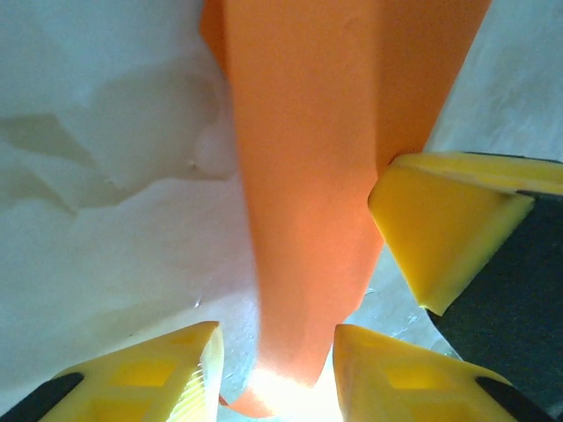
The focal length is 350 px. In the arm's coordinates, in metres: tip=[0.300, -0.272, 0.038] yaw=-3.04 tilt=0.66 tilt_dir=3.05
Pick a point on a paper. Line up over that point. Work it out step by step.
Paper: at (308, 176)
Going straight down, the gripper lands at: (234, 291)
Offset right in the image ≈ 0.027 m
Offset up in the image ≈ 0.033 m
Image right, in the arm's axes = (cos(yaw), sin(yaw)) = (cos(-3.04), sin(-3.04)) = (-0.995, -0.101)
Image up, in the arm's axes = (-sin(yaw), cos(yaw)) = (0.101, -0.995)
Move = offset right × image right + offset up × image up = 0.027 × (-0.995, -0.101) + 0.033 × (0.101, -0.995) = (-0.024, -0.036) m
New position = tip + move = (0.300, -0.272) + (-0.024, -0.036) = (0.276, -0.308) m
Distance to move = √((-0.024)² + (-0.036)²) = 0.043 m
Lined up already (within 0.02 m)? 0.043 ≥ 0.02, so no
